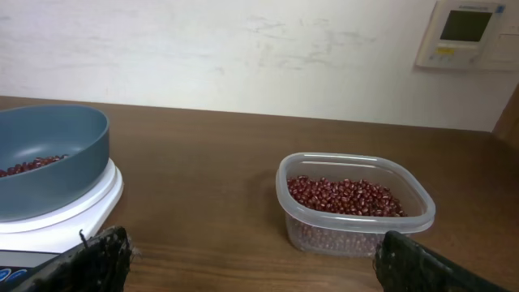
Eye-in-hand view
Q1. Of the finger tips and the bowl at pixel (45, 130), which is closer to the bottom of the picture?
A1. The finger tips.

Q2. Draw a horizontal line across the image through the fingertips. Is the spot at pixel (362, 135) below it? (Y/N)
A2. N.

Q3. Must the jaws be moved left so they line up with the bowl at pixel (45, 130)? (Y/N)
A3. Y.

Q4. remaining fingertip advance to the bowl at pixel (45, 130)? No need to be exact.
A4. About 25 cm.

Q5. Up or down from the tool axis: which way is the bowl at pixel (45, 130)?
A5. Down.

